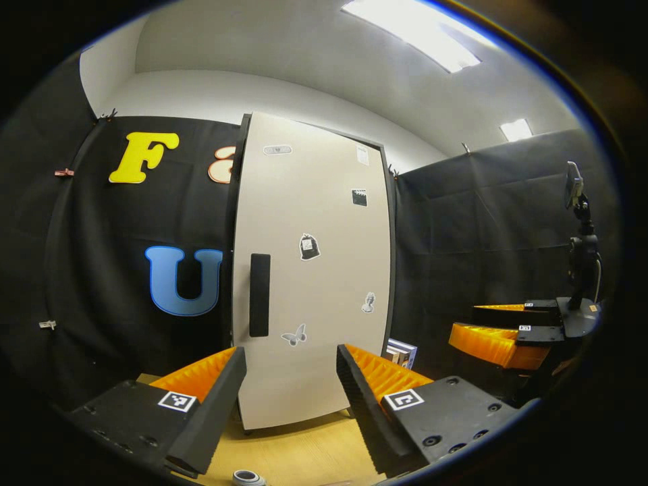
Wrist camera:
Operator: Is it the spot at (x=445, y=125) or the spot at (x=384, y=92) that's closer to the camera?
Robot: the spot at (x=384, y=92)
Operator: Is it the spot at (x=165, y=223) or the spot at (x=346, y=168) that's closer to the camera?
Robot: the spot at (x=346, y=168)
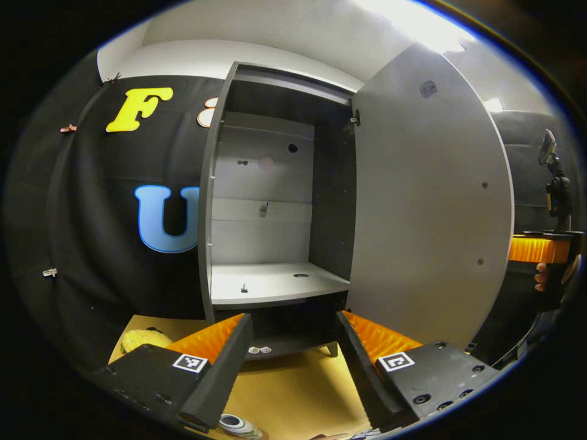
Operator: Is it the spot at (x=147, y=203) or the spot at (x=397, y=274) that's closer to the camera?
Robot: the spot at (x=397, y=274)
Operator: Is it the spot at (x=166, y=307) or the spot at (x=411, y=183) that's closer to the camera?
Robot: the spot at (x=411, y=183)
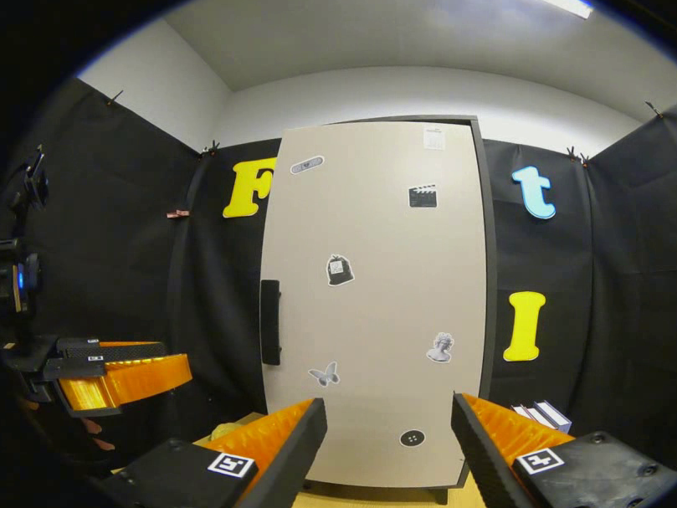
Operator: Is it the spot at (x=193, y=312) or the spot at (x=428, y=244) that's closer to the camera?
Robot: the spot at (x=428, y=244)
Operator: Is it the spot at (x=583, y=361) or the spot at (x=285, y=82) that's closer to the camera?
Robot: the spot at (x=583, y=361)
